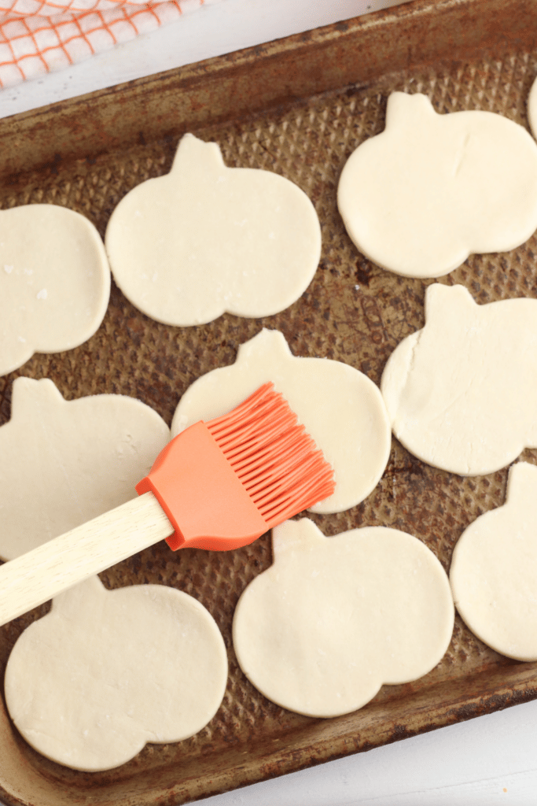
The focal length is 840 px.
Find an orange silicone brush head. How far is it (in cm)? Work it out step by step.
Pixel: (239, 474)
Opposite edges: (165, 509), (311, 440)
Apparent size = sqrt((311 - 165)^2 + (509 - 440)^2) = 161 px
Real size ≈ 5.8 cm
Distance from the camera = focal length * real size / apparent size = 840 * 5.8 / 161 = 30.3 cm
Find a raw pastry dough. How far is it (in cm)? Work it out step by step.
Pixel: (342, 616)
Opposite edges: (237, 656), (446, 579)
Apparent size = sqrt((446 - 237)^2 + (656 - 579)^2) = 223 px
Real size ≈ 8.2 cm
Distance from the camera = focal length * real size / apparent size = 840 * 8.2 / 223 = 30.9 cm
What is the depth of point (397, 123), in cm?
32.9
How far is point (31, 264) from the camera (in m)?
0.328
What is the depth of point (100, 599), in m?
0.312
